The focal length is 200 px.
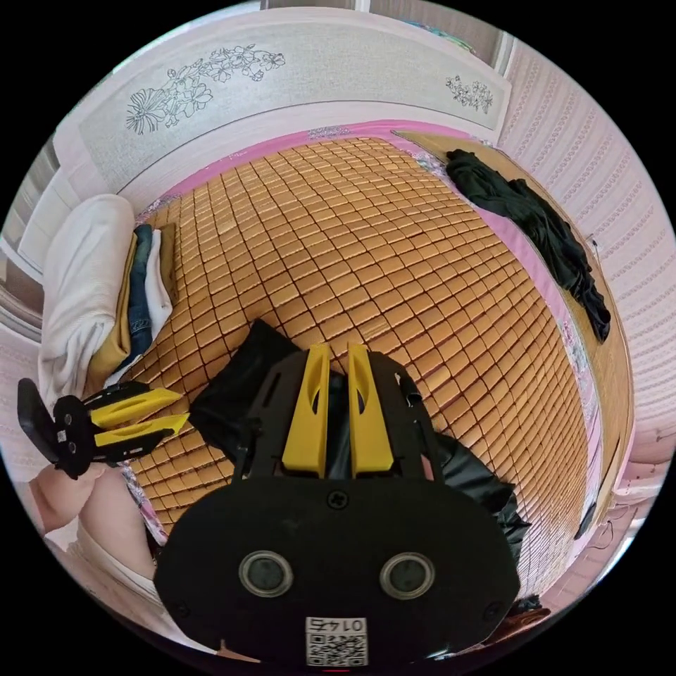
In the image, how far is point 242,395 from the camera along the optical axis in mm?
223

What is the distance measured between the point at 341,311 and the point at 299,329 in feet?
0.193

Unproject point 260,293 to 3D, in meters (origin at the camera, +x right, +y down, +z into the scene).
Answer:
(-0.109, -0.069, 0.257)

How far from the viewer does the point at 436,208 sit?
32.2cm

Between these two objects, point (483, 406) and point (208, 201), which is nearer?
point (483, 406)

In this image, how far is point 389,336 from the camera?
0.820 ft

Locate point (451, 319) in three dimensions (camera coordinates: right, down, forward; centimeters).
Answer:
(16.6, -3.6, 26.0)

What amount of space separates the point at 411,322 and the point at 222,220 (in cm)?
37.9

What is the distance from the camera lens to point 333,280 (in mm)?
268

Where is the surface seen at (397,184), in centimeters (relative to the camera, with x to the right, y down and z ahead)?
(12.7, -34.5, 33.3)

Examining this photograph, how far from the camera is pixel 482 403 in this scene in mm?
232

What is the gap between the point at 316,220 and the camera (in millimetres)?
294

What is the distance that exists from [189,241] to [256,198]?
0.500 feet

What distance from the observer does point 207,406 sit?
21.5 cm

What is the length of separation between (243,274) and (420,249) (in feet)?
0.930

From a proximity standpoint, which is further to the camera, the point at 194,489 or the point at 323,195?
the point at 323,195

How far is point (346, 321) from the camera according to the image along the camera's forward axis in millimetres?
253

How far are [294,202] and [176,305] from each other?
272mm

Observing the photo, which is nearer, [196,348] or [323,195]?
[196,348]

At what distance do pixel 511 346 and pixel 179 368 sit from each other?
0.521m

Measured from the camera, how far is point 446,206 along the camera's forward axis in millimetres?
328
